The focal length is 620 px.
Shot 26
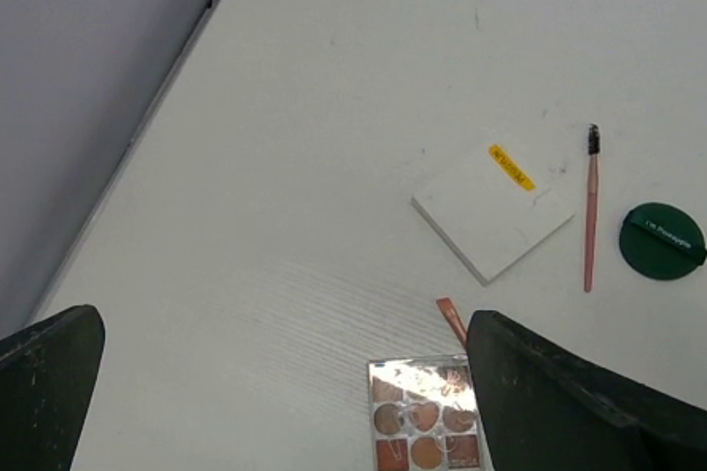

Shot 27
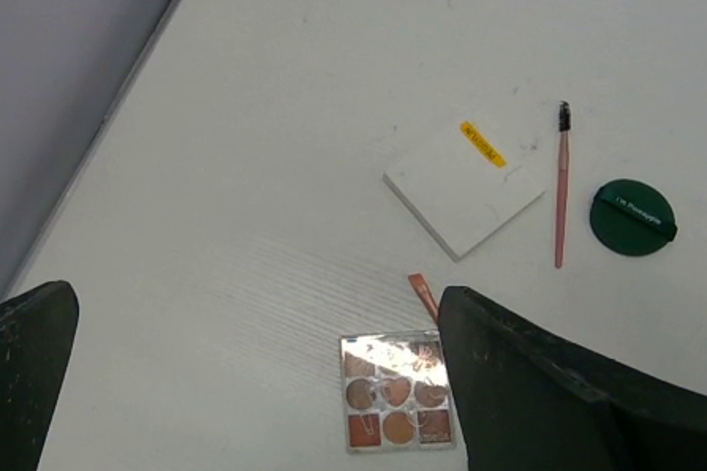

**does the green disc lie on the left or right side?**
right

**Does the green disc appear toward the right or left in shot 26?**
right

